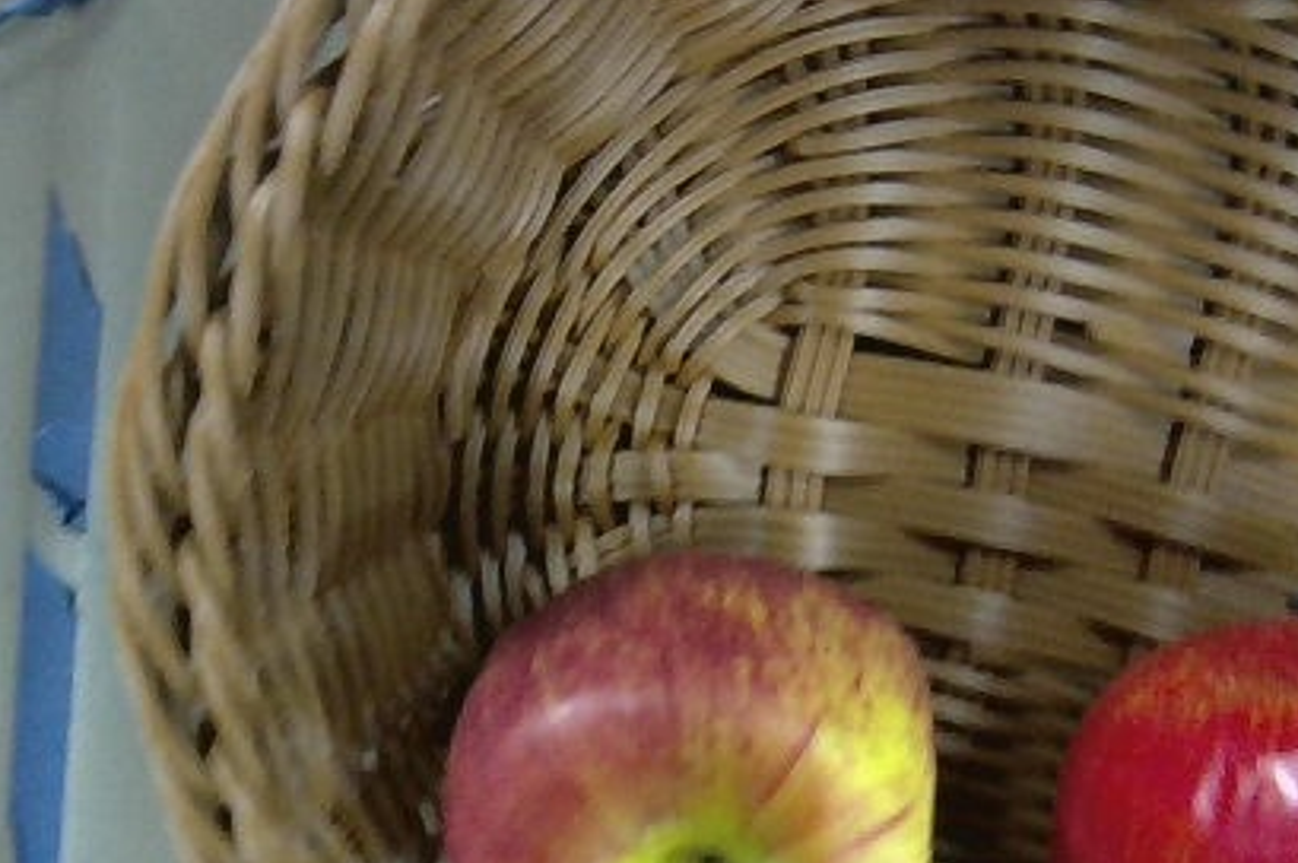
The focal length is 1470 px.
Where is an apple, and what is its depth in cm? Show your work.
Location: (693, 750)
Edge pixels: (441, 810), (927, 833)
Apparent size = sqrt((927 - 441)**2 + (833 - 810)**2) = 487 px
Actual size ~ 6.2 cm
Depth = focal length * actual size / apparent size = 1470 * 6.2 / 487 = 18.7 cm
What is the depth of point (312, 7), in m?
0.17
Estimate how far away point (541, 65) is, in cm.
19.7
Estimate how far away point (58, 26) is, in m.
0.23
